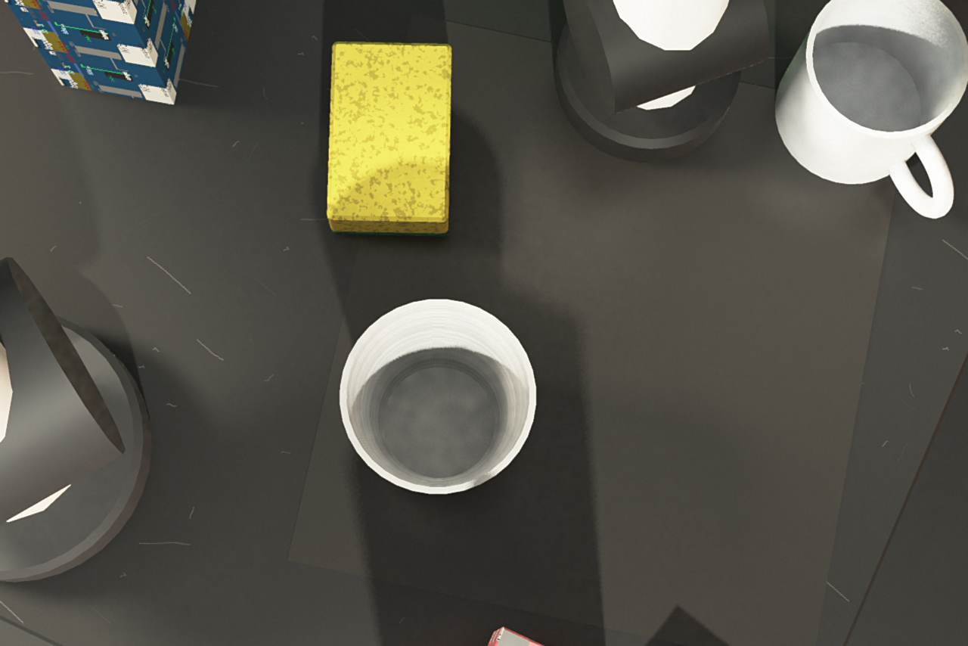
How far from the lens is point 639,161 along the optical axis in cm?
97.4

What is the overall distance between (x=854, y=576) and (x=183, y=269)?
1.250 ft

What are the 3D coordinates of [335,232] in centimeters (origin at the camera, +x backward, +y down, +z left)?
(-96.5, -4.7, 7.8)

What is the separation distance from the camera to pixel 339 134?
94.3cm

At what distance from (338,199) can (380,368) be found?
0.094 meters

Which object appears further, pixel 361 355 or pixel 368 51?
pixel 368 51

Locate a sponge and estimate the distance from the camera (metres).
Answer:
(389, 138), 0.943 metres

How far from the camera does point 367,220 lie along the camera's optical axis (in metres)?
0.937

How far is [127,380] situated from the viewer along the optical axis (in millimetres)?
922

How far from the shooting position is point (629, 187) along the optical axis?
97.7 centimetres

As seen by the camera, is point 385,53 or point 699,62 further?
point 385,53

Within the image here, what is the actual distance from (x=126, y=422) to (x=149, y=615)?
100 millimetres

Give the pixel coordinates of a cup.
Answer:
(438, 396)

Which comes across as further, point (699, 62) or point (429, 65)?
point (429, 65)

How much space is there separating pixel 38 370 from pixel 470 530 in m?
0.260

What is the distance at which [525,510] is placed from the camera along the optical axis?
94.6cm

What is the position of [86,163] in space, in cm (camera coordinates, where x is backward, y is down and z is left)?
(-97.5, -8.4, 21.0)

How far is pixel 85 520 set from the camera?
0.907 m

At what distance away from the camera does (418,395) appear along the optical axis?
951 mm
